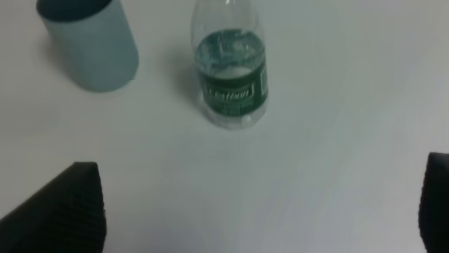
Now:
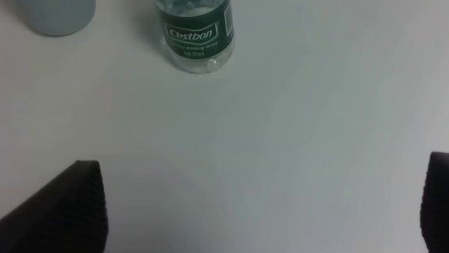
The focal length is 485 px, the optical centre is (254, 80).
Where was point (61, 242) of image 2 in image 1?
on the gripper
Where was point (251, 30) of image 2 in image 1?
[283, 88]
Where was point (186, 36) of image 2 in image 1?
[224, 95]
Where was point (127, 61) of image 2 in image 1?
[166, 117]
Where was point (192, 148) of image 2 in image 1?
[228, 203]
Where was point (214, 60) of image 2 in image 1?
[249, 117]
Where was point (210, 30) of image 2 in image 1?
[247, 90]
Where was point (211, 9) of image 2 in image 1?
[248, 70]
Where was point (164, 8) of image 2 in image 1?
[204, 68]
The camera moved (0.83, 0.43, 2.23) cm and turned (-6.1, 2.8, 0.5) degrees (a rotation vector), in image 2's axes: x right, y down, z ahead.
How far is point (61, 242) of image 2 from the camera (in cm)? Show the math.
Same point in image 1: it moves with the camera, so can't triangulate
Depth ≈ 9.5 cm
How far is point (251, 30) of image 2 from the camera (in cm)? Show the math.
Same point in image 1: (283, 88)
Lens distortion: small
Corrected for the turn = (283, 88) rotated by (6.1, -2.8, -0.5) degrees = (259, 36)
Disparity in x = 259 − 251 = 8 px, too small to triangulate
Depth ≈ 46.2 cm
